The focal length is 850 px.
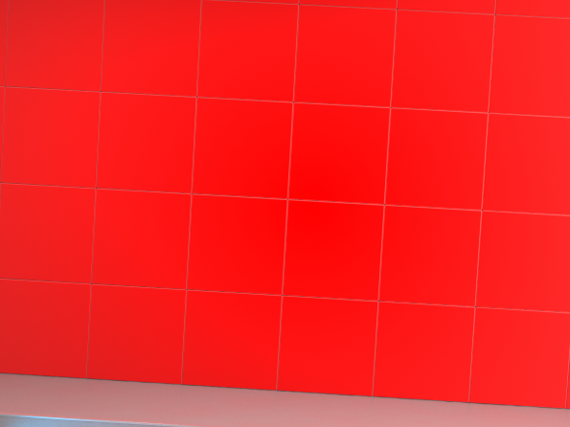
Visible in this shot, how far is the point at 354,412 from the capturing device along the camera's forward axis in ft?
13.2

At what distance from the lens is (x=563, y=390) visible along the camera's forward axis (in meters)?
4.36

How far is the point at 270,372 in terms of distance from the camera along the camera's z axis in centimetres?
441

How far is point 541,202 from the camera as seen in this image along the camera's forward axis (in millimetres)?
4352

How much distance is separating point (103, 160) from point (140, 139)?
0.22 metres

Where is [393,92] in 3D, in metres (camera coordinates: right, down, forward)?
(0.55, -0.62, 4.37)

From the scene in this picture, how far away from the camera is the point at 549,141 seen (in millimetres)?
4346

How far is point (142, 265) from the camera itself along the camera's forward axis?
14.5ft

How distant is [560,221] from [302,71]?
5.03 ft

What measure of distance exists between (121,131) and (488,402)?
2364 millimetres

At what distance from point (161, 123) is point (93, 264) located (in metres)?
0.81

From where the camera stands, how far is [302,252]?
439 centimetres

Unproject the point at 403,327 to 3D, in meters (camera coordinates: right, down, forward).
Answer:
(0.62, 0.59, 4.38)

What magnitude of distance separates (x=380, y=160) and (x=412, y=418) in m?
1.31

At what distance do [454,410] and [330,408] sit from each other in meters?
0.63

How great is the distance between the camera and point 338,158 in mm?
4384

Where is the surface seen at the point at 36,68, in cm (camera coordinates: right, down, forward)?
(-128, -75, 443)

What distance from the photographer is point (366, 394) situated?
4391 mm
